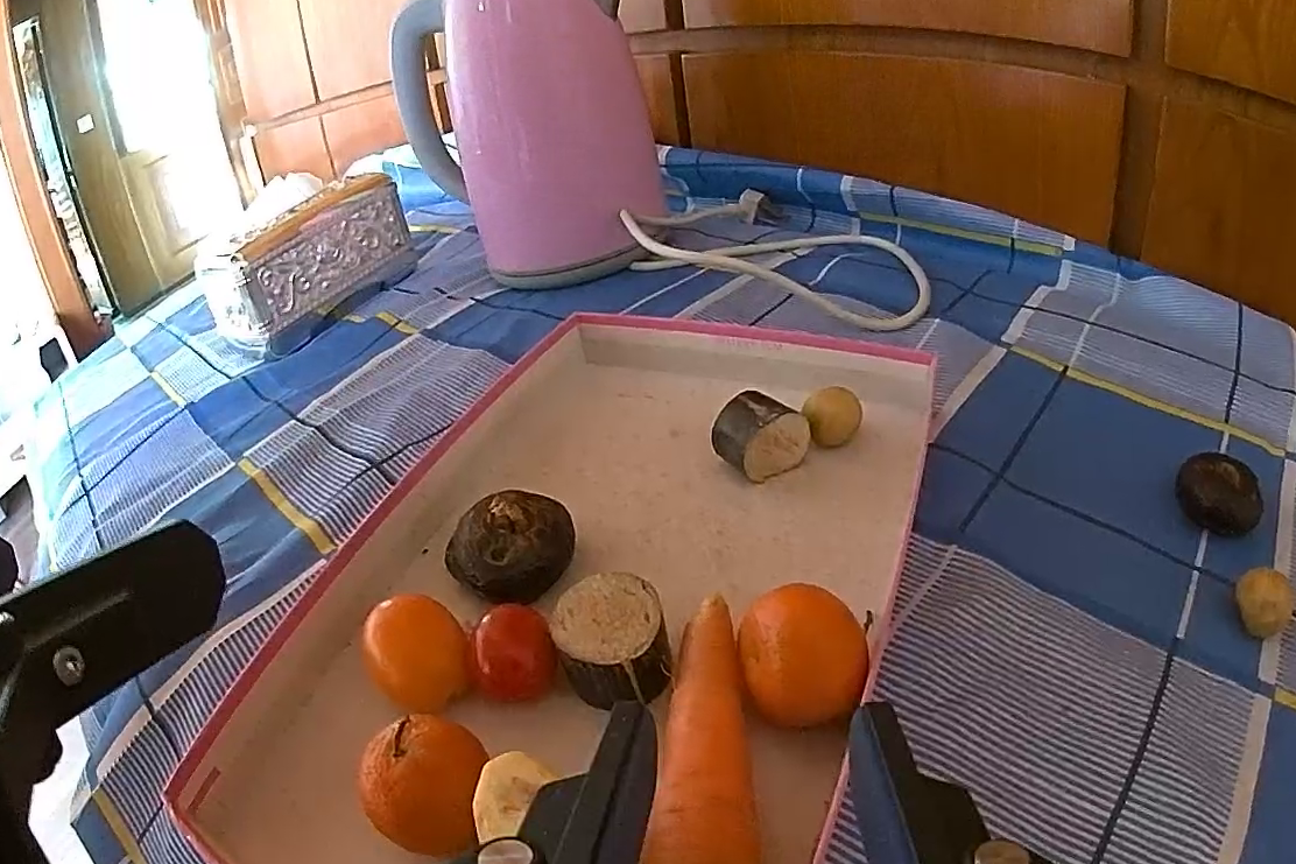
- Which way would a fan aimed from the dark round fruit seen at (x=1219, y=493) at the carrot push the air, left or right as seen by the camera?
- Left.
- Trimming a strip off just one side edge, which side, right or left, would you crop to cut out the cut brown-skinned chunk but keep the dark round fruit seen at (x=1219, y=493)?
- Left.
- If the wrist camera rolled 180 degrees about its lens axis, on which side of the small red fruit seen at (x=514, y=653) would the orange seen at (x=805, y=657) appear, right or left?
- Left.
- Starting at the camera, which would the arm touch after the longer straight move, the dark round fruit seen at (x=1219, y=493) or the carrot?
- The dark round fruit.
